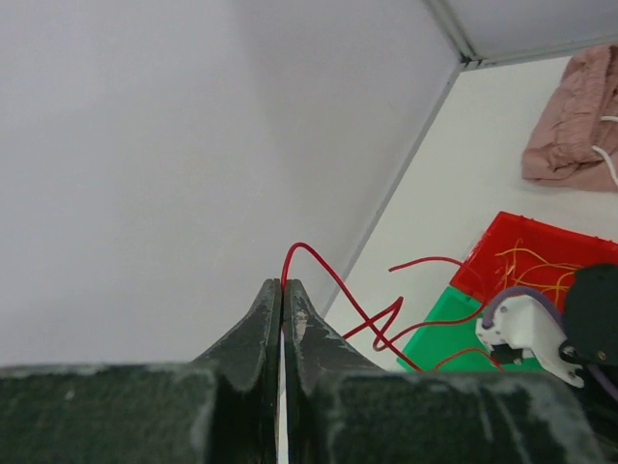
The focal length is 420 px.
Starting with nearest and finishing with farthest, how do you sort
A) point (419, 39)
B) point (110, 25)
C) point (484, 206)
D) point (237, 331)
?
point (237, 331), point (110, 25), point (484, 206), point (419, 39)

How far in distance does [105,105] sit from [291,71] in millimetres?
298

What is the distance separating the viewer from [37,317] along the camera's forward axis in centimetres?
52.9

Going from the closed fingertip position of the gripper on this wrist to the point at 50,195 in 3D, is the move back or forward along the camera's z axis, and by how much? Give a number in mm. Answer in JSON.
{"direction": "forward", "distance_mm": 368}

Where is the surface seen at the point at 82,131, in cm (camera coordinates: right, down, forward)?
(-29.4, -13.0, 52.6)

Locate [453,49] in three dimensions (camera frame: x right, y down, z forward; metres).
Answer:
(0.305, -0.386, 0.897)

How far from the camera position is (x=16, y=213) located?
19.63 inches

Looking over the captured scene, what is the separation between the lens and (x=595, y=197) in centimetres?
56.2

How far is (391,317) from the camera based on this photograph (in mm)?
658

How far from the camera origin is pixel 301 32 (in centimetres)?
68.5

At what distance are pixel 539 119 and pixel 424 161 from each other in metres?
0.224

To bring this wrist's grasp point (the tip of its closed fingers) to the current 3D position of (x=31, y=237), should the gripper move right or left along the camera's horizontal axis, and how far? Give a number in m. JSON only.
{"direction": "left", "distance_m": 0.345}

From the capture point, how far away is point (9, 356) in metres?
0.516

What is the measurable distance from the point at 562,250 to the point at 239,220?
17.72 inches

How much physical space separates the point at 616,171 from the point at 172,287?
2.043ft

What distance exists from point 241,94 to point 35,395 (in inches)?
25.90

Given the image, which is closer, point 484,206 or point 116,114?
point 116,114

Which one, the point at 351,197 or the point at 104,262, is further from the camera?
the point at 351,197

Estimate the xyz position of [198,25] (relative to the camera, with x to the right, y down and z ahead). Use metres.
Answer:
(-0.158, -0.295, 0.588)

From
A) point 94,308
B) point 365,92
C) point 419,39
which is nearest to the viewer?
point 94,308

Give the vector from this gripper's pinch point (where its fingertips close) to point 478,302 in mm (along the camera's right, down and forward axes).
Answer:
(215, 66, 367)

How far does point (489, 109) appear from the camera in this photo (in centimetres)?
76.7

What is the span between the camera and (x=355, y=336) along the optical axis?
71.1 cm

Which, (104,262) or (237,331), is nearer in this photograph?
(237,331)

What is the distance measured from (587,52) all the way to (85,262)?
28.71 inches

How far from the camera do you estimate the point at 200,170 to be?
0.625m

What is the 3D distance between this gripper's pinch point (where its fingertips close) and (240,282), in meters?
0.561
